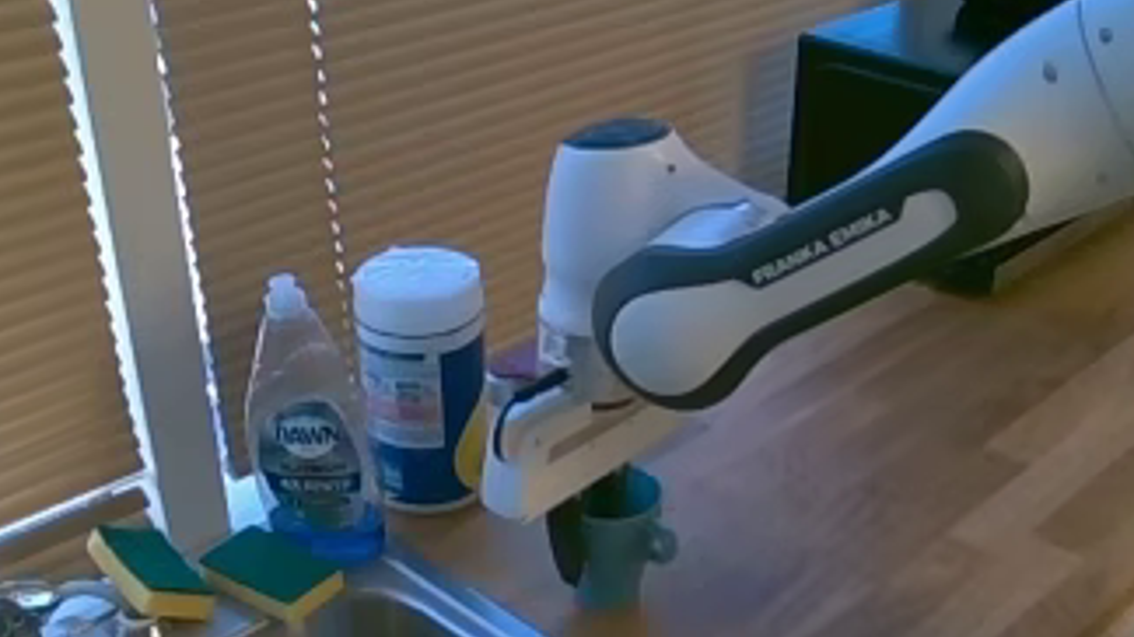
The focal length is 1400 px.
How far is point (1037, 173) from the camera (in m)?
0.718
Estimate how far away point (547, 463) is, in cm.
94.5
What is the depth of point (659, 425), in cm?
103.9
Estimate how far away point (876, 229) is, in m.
0.737
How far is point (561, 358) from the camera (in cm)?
93.8
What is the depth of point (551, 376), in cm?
93.8
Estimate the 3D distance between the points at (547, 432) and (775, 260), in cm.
22.8
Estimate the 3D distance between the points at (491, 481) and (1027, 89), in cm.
41.9
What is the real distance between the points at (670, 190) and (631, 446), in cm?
21.8
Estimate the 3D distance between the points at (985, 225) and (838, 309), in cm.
8.8
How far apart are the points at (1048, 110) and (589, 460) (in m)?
0.397
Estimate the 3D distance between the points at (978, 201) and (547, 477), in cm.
35.4
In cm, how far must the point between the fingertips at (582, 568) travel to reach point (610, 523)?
4.4
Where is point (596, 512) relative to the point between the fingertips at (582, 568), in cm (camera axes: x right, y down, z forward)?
1.0, -4.4, -1.4
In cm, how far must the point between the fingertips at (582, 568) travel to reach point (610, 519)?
4.7
